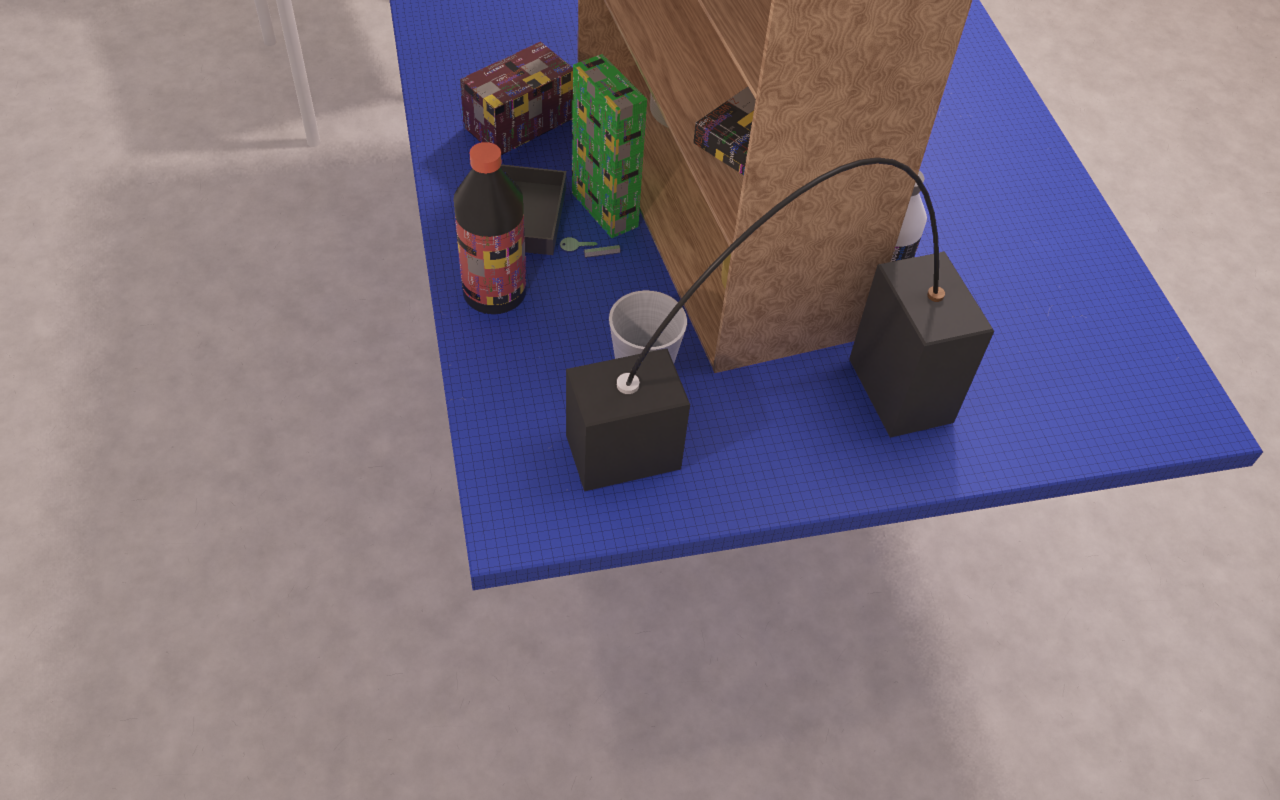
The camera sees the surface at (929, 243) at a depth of 140 cm.
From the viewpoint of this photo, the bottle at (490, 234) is 120 cm away.
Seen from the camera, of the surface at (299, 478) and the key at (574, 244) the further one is the surface at (299, 478).
